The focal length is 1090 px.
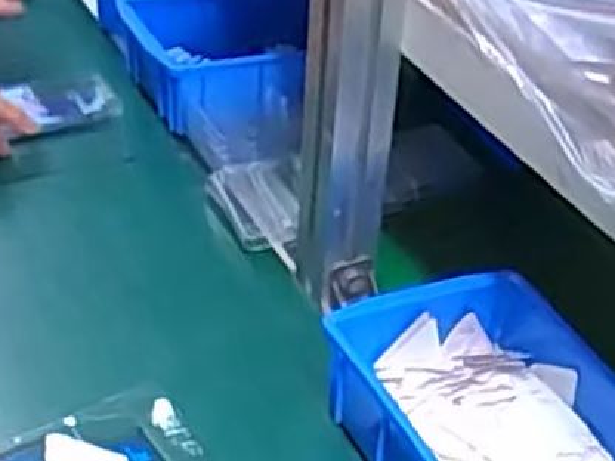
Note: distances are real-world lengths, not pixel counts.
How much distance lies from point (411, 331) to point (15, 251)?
0.295m

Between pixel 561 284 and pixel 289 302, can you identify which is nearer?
pixel 289 302

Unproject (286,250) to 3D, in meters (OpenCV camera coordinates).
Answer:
(-0.014, 0.014, 0.761)

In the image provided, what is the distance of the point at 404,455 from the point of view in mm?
555

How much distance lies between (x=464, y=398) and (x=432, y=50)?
0.666 feet

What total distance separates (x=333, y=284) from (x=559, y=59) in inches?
10.83

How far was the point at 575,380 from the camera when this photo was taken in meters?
0.608

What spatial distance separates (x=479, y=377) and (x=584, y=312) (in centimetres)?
30.3

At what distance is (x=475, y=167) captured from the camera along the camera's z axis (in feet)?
2.715

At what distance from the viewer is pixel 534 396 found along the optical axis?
2.031 ft

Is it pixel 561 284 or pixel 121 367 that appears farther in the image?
pixel 561 284

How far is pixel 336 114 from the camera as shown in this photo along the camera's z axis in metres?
0.645

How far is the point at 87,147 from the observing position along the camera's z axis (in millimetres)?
856

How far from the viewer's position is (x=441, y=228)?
0.859 meters

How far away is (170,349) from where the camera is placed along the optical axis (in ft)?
2.219

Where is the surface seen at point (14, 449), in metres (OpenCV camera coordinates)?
(-0.157, 0.118, 0.595)

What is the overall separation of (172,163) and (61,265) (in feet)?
0.465

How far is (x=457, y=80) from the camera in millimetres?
648

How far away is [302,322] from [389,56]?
0.591 ft

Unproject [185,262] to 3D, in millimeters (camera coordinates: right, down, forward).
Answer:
(-83, 22, 758)
